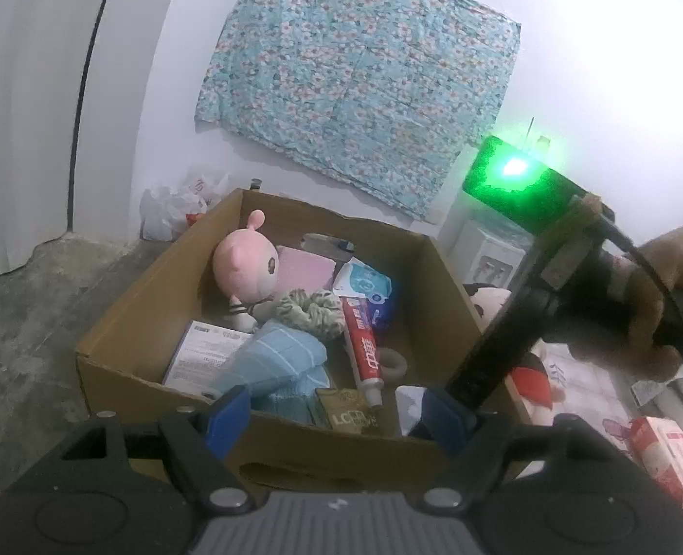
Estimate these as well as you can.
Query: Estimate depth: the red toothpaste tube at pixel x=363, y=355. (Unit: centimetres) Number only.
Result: 37.2
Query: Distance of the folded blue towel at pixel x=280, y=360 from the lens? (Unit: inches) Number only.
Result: 11.9
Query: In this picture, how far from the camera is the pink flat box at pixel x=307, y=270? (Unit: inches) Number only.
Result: 19.4
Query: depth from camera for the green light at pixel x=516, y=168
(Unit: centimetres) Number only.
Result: 15.4
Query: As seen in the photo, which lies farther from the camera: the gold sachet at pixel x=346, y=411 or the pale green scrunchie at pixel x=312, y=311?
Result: pale green scrunchie
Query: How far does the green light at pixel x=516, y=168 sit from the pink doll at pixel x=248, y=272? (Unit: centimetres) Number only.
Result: 29.8
